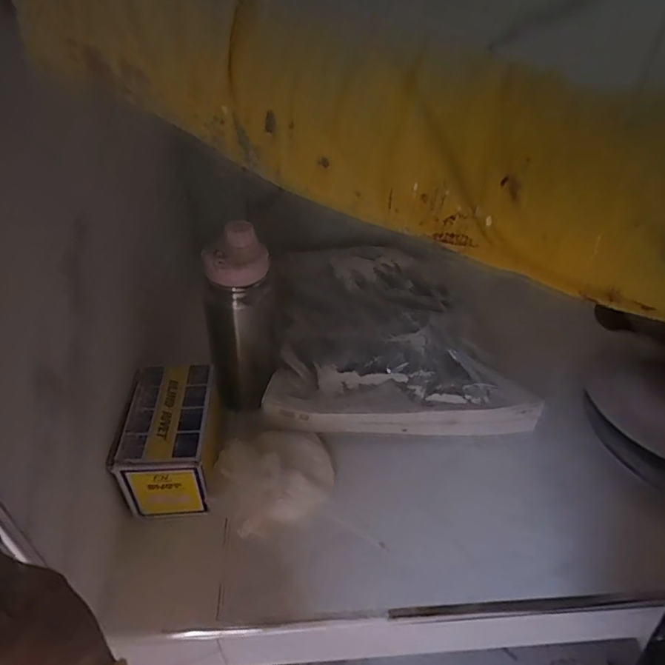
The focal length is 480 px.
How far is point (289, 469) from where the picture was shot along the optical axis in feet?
1.701

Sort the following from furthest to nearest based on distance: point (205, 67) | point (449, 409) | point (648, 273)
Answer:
point (449, 409)
point (205, 67)
point (648, 273)

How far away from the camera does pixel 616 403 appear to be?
620 mm

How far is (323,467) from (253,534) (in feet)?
0.330

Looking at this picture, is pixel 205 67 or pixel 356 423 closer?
pixel 205 67

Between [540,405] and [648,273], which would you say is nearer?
[648,273]

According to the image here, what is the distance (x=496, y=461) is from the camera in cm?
59.3

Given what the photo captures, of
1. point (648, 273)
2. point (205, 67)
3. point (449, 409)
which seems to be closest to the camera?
point (648, 273)

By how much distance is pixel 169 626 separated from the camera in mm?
436

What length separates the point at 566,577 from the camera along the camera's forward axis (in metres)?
0.498

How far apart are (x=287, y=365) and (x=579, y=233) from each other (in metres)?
0.454

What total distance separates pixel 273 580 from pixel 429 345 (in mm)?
315

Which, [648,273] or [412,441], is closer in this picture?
[648,273]

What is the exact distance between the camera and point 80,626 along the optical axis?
0.806 ft

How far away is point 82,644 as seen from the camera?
0.239 metres

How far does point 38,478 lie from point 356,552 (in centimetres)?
30.5

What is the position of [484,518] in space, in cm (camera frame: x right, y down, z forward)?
(17.2, 21.1, 54.7)

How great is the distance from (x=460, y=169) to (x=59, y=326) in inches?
12.12

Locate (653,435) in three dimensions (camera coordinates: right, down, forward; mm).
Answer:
(398, 128, 599)

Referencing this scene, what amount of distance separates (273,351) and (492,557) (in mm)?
335

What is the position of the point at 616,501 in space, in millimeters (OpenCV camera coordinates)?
(328, 195, 558)

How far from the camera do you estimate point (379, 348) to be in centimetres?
60.9

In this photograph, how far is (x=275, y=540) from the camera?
19.27 inches
